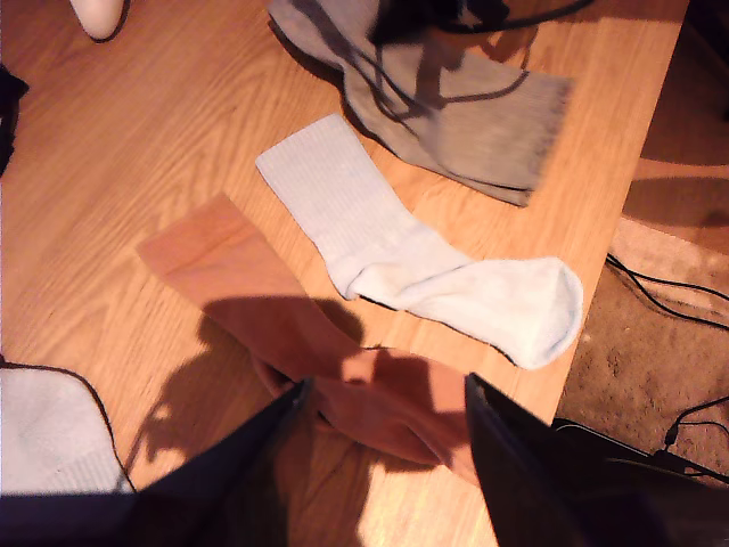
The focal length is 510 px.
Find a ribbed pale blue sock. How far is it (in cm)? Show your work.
Pixel: (399, 256)
Edge pixels: (261, 154), (563, 351)
Apparent span = √((563 - 261)² + (351 - 154)²) = 361 px
Real span ≈ 23.5 cm
Distance = focal length · real span / apparent span = 510 · 23.5 / 361 = 33.2 cm
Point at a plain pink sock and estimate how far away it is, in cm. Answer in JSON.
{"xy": [263, 309], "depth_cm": 30.1}
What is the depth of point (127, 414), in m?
0.303
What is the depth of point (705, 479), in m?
0.880
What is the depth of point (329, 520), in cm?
28.3
